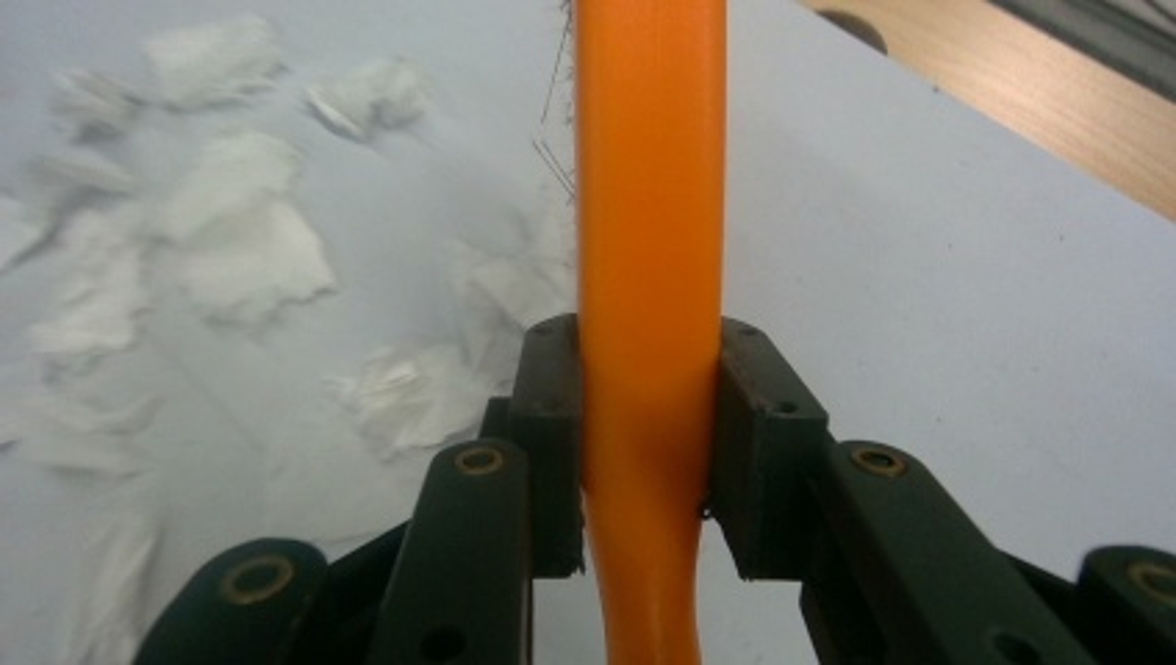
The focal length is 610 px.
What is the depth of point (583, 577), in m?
0.187
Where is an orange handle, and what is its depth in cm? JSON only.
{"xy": [650, 42], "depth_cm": 8.1}
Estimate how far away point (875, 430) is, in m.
0.209
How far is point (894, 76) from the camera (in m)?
0.269
